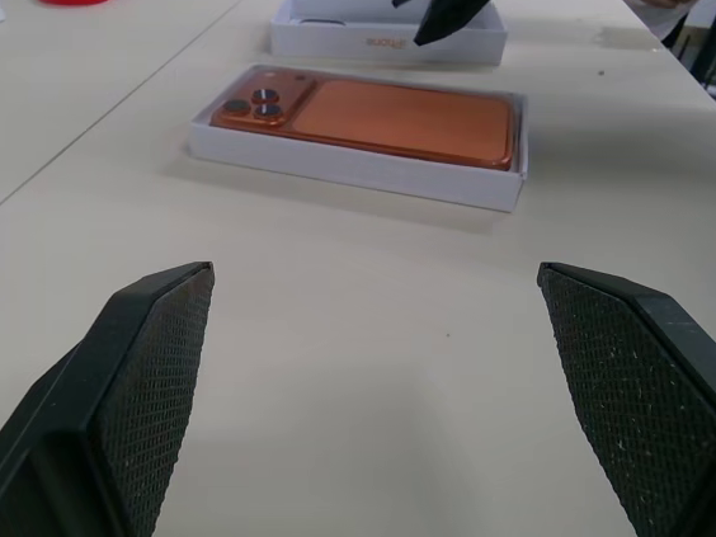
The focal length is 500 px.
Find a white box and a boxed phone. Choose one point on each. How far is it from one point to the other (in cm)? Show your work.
White box: at (351, 36), depth ≈ 38.2 cm
Boxed phone: at (404, 137), depth ≈ 25.0 cm
Gap in the image plane ≈ 10.6 cm
Depth gap = 38.2 - 25.0 = 13.2 cm
Distance = √(gap in the image plane² + depth gap²) = √(10.6² + 13.2²) = 16.9 cm
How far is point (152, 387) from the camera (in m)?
0.07
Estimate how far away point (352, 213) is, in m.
0.24
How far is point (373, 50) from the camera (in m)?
0.39
